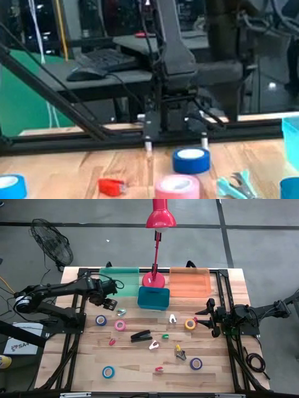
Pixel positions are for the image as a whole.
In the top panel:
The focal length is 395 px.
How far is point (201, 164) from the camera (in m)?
0.629
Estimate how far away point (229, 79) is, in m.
0.519
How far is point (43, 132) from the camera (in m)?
0.879
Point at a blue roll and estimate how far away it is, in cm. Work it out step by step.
Pixel: (191, 159)
Endpoints: (173, 161), (209, 161)
Span in the image = 209 - 173 = 36 px
True span: about 5.8 cm
Depth = focal length * true span / span in the image = 395 * 5.8 / 36 = 63.6 cm
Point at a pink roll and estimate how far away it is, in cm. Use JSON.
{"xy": [180, 190], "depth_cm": 51.8}
